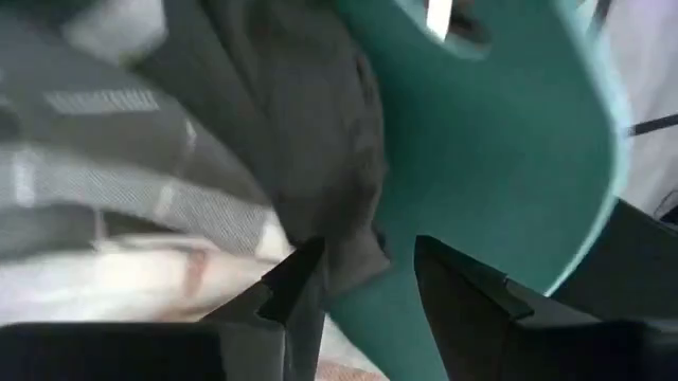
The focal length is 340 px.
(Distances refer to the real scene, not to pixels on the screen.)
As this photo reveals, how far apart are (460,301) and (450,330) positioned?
10mm

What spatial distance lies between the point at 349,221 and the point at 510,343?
0.097 metres

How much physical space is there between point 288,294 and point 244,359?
0.029m

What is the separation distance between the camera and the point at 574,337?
0.147ft

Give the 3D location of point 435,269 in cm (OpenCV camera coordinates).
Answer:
(2.4, 2.0, 9.0)

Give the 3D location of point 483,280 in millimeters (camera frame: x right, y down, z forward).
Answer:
(30, 19, 74)

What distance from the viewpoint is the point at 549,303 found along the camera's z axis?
0.065 m

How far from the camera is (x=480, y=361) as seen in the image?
69mm

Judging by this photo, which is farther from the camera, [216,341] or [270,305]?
[270,305]

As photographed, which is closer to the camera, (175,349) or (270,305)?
(175,349)

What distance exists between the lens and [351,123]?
141 mm

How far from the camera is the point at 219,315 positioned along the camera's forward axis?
0.060 m

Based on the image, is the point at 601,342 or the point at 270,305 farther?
the point at 270,305

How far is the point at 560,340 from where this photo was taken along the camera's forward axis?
47 millimetres

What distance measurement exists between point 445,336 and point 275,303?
1.82 inches

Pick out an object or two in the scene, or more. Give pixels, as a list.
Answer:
- teal basket (498, 138)

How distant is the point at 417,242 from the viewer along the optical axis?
0.349ft

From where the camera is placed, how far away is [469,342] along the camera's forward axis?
0.073 m
